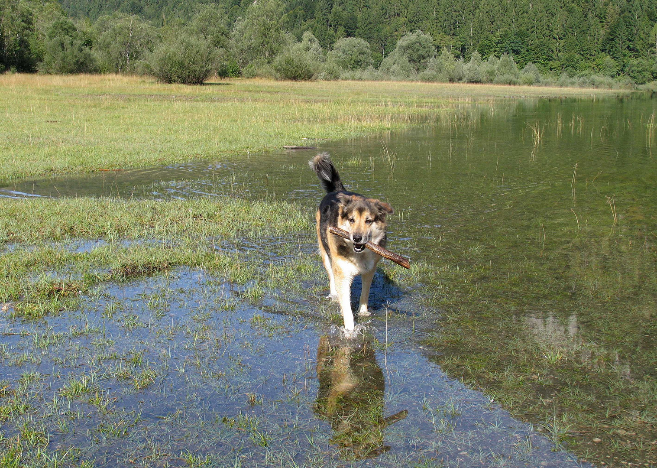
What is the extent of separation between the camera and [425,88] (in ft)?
174

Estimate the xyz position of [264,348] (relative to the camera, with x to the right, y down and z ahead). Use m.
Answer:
(-0.61, 1.09, 5.08)

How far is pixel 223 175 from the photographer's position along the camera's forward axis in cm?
1344

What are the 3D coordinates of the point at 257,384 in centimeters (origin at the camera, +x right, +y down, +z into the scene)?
(-60, 126, 446)

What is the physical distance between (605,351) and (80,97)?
2970cm

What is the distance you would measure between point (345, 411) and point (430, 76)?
71.5m

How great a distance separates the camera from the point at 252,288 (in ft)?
21.1

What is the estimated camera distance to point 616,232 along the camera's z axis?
29.1 feet

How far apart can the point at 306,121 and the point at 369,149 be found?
6.49 metres

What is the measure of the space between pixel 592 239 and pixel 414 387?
5447mm

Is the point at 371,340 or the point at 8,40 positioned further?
the point at 8,40

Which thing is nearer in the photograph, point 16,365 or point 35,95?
point 16,365

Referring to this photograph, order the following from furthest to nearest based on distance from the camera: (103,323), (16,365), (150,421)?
(103,323), (16,365), (150,421)

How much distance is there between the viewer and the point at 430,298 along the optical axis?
628 centimetres

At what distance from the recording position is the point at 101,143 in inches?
648

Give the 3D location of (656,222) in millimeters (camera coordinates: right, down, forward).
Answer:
(5769, -194, 9375)

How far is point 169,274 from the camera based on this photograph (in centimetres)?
686

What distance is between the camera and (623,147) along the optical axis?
18219mm

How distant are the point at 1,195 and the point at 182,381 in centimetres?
853

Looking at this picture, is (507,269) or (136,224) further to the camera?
(136,224)

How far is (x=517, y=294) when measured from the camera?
250 inches

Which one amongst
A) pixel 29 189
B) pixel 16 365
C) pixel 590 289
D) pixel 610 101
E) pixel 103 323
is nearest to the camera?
pixel 16 365

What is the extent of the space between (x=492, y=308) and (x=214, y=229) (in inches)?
185
